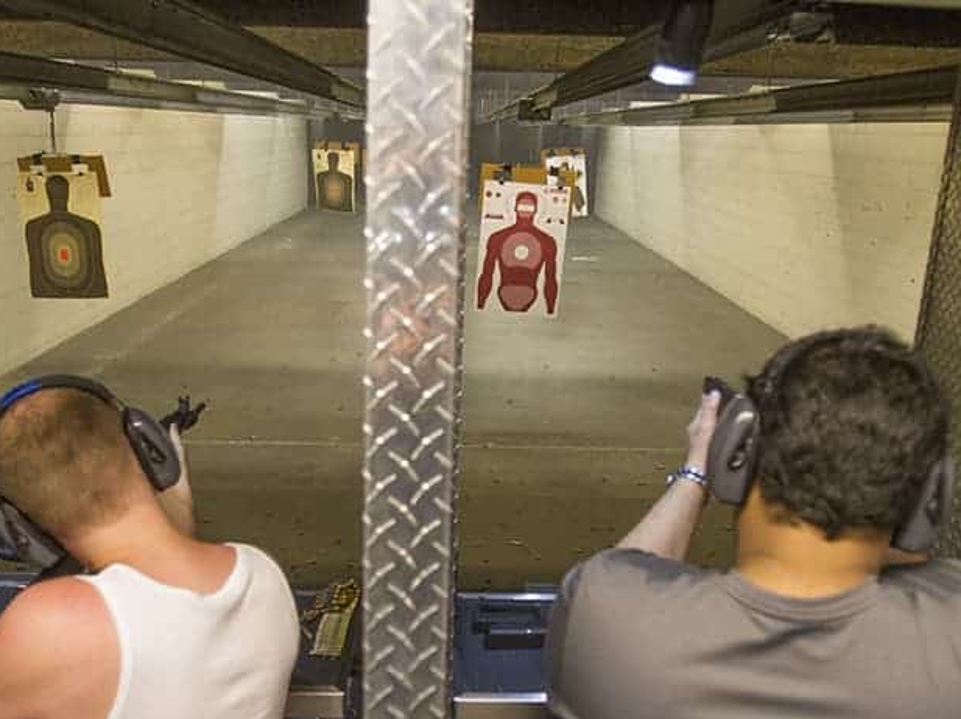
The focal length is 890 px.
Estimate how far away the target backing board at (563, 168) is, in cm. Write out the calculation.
Opposite edges: (571, 148), (574, 217)
Physical size ~ 37.8 cm
Size in the image = sqrt((574 - 571)**2 + (217 - 148)**2) = 69 px
Depth = focal length * physical size / size in the image = 890 * 37.8 / 69 = 487.6 cm
